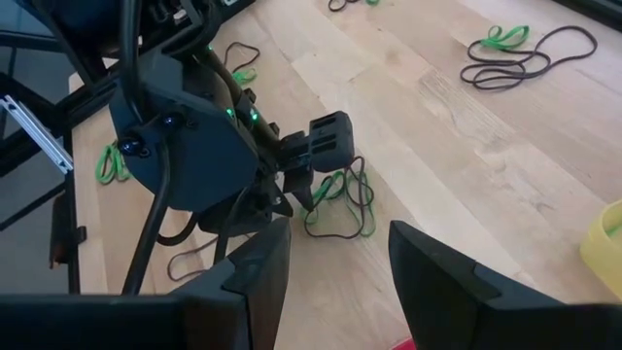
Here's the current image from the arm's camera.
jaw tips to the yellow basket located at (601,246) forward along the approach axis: 3.8 in.
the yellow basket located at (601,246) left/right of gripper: Right.
